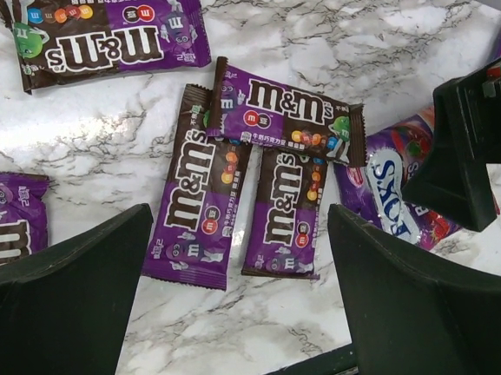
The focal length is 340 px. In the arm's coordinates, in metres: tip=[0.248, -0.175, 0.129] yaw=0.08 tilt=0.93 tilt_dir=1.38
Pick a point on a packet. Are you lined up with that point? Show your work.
Packet: pixel (73, 36)
Going straight down, the gripper lands at: (196, 198)
Gap right in the picture ≈ -0.080 m
Gap up in the picture ≈ 0.106 m
Picture right, in the arm's axes = (cos(yaw), sin(yaw)) = (cos(0.08), sin(0.08)) = (0.997, 0.080)
Picture up, in the arm's axes = (-sin(yaw), cos(yaw)) = (-0.080, 0.997)
Move = gap right × picture right + gap up × picture up = -0.080 × (0.997, 0.080) + 0.106 × (-0.080, 0.997) = (-0.088, 0.099) m
Goal = tip + move = (0.248, -0.175) + (-0.088, 0.099) = (0.160, -0.076) m
Distance to move = √((-0.088)² + 0.099²) = 0.132 m
Lined up (within 0.02 m)? 0.132 ≥ 0.02, so no
